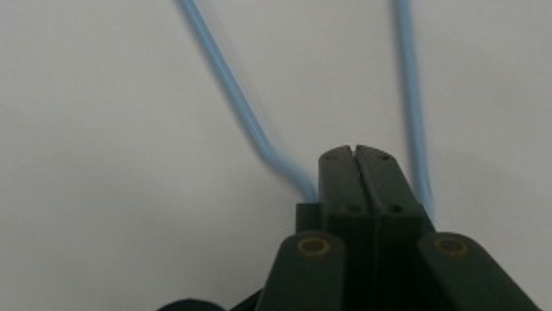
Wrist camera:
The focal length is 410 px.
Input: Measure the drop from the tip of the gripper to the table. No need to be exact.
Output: 56 mm.
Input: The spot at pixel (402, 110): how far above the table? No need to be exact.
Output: 0 mm.
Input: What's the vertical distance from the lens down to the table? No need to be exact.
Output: 168 mm.
